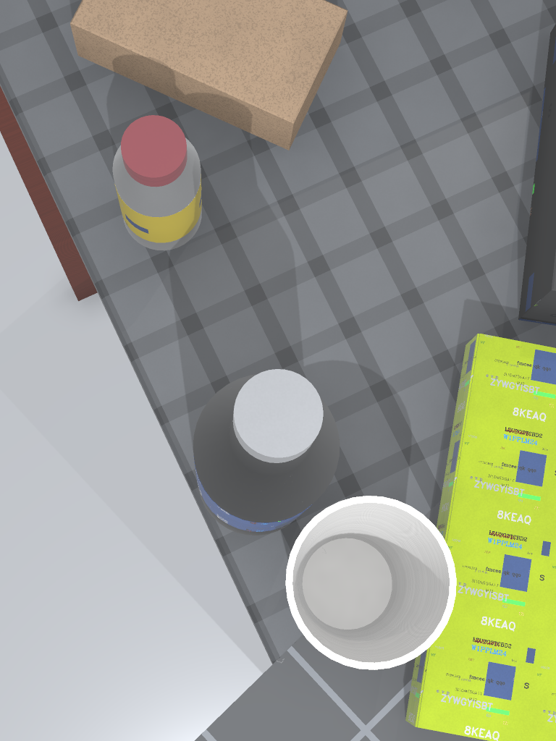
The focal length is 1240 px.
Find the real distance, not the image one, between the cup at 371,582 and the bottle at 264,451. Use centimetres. The estimated distance from the bottle at 264,451 to the cup at 371,582 is 23.9 centimetres.
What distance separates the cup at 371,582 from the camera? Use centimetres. The cup at 371,582 appears at a camera distance of 63.1 centimetres.
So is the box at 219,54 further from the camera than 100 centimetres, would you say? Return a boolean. false
